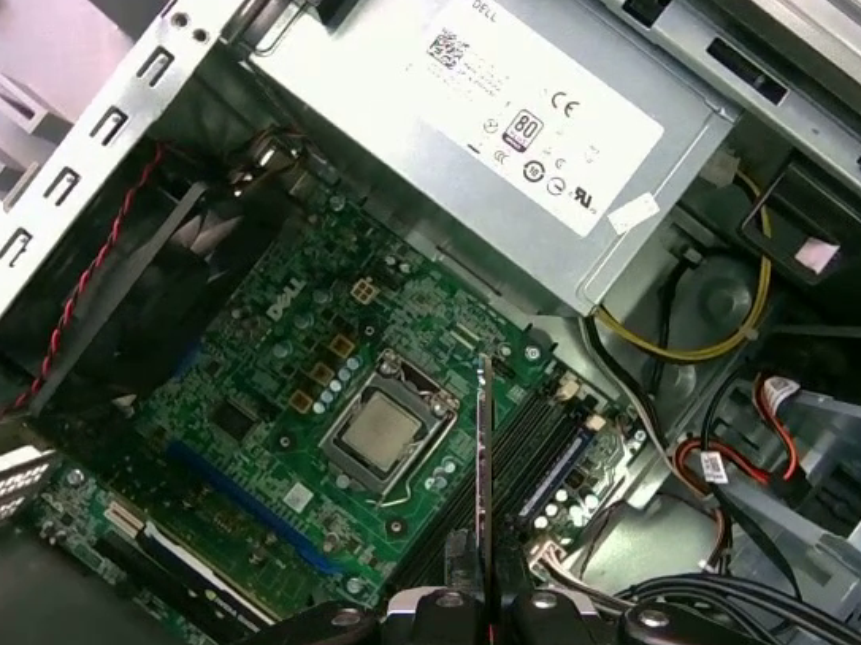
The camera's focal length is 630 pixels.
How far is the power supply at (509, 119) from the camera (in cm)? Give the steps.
Actual span ~ 11.6 cm
Opposite edges: (356, 5), (654, 227)
Span in pixels = sqrt((654 - 356)**2 + (227 - 5)**2) = 372 px
Distance = focal length * actual span / span in pixels = 630 * 11.6 / 372 = 19.6 cm
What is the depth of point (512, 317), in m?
0.344
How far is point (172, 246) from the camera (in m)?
0.219
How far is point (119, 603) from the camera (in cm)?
33.2
